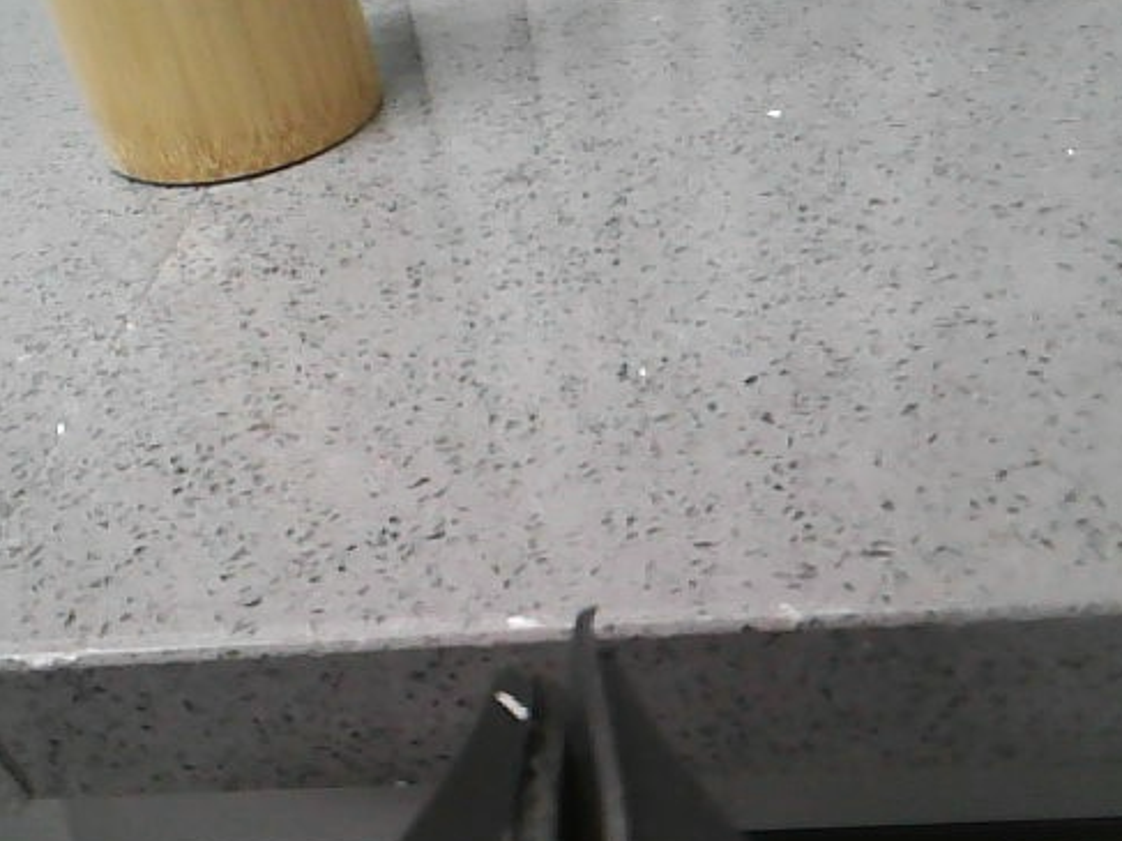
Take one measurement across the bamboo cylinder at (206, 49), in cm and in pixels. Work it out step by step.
Physical size ≈ 8.0 cm
Endpoints: (65, 49), (374, 49)
Size in pixels = 374 - 65 = 309 px
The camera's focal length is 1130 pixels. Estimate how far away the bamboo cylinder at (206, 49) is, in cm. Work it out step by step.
Distance = focal length × physical size / size in pixels = 1130 × 8.0 / 309 = 29.3 cm
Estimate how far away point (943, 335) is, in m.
0.21
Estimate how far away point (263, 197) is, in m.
0.29
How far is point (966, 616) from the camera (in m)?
0.16
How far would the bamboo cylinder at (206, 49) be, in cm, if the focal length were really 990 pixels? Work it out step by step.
Distance = focal length × physical size / size in pixels = 990 × 8.0 / 309 = 25.6 cm
